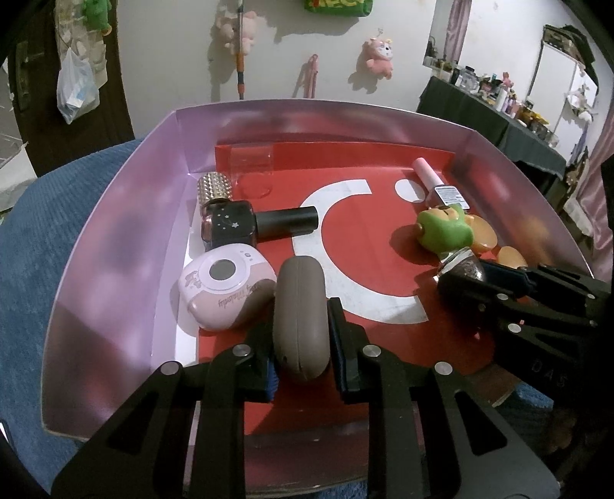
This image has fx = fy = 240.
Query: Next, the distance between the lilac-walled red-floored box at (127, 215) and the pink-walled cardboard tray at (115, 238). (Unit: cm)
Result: 1.8 cm.
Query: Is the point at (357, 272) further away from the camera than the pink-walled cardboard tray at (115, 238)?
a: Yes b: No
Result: a: Yes
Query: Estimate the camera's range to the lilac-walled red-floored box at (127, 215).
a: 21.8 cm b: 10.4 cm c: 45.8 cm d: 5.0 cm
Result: b: 10.4 cm
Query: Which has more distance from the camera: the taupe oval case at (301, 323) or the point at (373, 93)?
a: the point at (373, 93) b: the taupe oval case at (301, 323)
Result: a: the point at (373, 93)
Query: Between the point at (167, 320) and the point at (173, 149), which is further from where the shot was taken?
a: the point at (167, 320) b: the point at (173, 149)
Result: b: the point at (173, 149)
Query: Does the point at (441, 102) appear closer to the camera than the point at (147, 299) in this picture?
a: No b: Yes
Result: a: No
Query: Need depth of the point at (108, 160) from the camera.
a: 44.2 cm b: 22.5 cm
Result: b: 22.5 cm
